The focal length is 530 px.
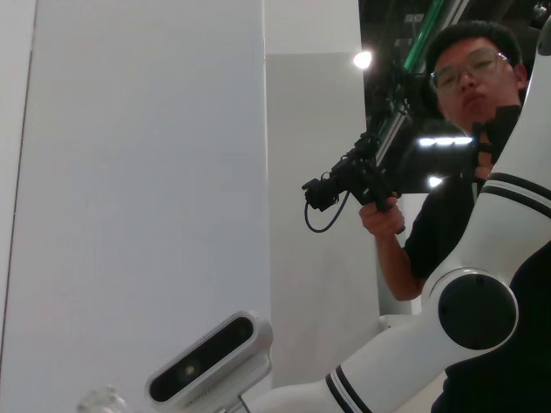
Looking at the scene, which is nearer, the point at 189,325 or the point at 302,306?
the point at 189,325

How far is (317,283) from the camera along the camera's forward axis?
2.020 m

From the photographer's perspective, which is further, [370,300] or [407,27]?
[407,27]

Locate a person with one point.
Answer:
(446, 219)

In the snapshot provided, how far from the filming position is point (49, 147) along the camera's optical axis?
86.9 cm

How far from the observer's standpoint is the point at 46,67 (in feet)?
2.987

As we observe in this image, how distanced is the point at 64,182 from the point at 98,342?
26.2 cm

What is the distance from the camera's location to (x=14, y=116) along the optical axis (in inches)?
33.68

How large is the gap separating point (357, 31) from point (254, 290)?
177.4 cm

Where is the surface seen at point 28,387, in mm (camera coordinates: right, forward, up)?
(-349, 754, -256)

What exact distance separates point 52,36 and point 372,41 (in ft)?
14.286

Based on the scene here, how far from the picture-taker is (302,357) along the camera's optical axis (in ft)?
6.411

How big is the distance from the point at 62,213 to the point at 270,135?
4.707ft

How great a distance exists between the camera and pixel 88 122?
88.4 cm

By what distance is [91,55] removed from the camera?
3.015 ft

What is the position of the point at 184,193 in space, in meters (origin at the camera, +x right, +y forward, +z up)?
(-0.147, 0.852, 0.020)

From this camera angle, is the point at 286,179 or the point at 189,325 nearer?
the point at 189,325

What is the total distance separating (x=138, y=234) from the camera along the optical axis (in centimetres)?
83.0
